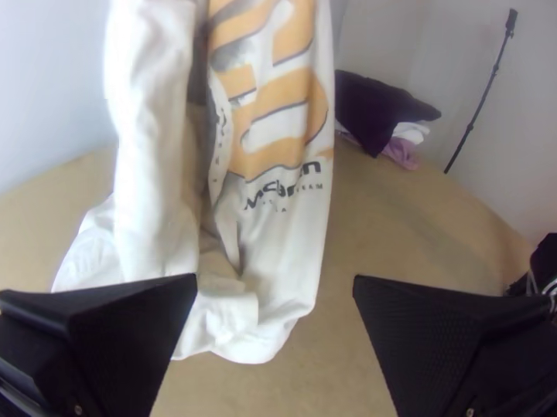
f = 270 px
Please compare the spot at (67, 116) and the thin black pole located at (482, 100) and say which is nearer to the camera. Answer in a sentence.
The spot at (67, 116) is the nearer one.

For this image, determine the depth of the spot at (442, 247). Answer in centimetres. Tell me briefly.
35.3 centimetres.

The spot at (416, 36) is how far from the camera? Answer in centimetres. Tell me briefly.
Depth: 117.3 centimetres.

